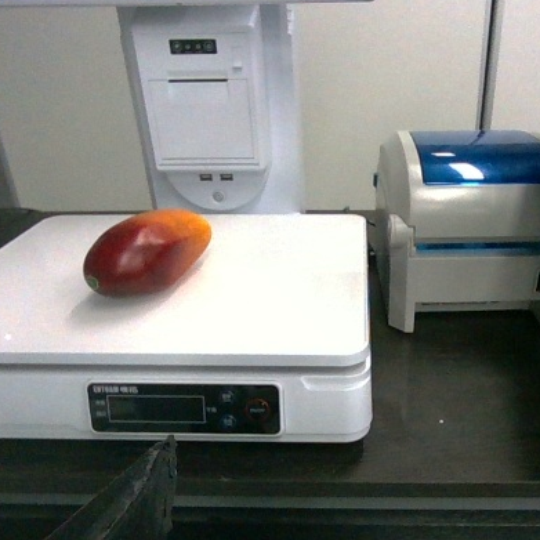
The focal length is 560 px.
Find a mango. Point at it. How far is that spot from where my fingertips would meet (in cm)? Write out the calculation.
Where the fingertips would meet: at (392, 458), depth ~ 10.1 cm
Mango: at (147, 252), depth ~ 41.5 cm
Ahead = object depth - fingertip depth = 41.5 - 10.1 = 31.4 cm
Right of the fingertips ~ -15.5 cm
Down from the fingertips ~ -8.3 cm
Straight-line distance = sqrt(ahead**2 + right**2 + down**2) = sqrt(31.4**2 + (-15.5)**2 + (-8.3)**2) = 36.0 cm
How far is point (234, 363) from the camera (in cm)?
36.9
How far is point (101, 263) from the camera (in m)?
0.40
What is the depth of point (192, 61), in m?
0.57
